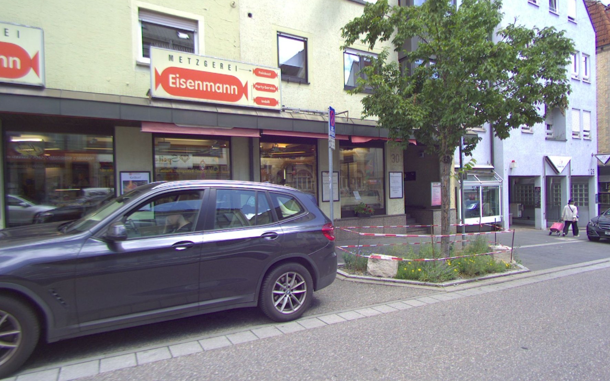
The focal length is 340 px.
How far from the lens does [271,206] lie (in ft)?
14.0

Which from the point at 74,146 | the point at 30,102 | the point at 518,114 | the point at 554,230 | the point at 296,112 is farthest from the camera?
the point at 554,230

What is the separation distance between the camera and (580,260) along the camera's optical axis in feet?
28.1

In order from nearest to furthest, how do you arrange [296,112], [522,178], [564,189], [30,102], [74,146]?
[30,102] → [296,112] → [74,146] → [564,189] → [522,178]

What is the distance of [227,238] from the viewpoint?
373cm

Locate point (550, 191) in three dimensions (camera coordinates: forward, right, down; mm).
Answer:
(21465, 15339, 49)

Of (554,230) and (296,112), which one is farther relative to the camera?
(554,230)

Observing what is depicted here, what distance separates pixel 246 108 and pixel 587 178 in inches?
827

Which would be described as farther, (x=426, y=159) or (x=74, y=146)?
(x=426, y=159)

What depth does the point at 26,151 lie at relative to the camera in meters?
11.2

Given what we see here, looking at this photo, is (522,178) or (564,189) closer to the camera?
(564,189)

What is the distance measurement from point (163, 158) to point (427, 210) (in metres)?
10.6

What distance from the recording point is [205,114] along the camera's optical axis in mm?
7484

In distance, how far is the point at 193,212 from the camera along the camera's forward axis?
12.8 feet

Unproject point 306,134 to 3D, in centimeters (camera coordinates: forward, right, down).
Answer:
(883, 5, -139)

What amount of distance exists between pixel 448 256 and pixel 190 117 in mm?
6051

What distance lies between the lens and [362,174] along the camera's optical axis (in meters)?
12.5

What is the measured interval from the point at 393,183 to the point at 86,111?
9.08m

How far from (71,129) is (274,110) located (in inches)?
176

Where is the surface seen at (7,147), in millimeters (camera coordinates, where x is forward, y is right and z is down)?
(7701, -6826, -943)

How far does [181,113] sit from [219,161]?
5.97 m

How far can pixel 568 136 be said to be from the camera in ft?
59.6

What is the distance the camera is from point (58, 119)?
685cm
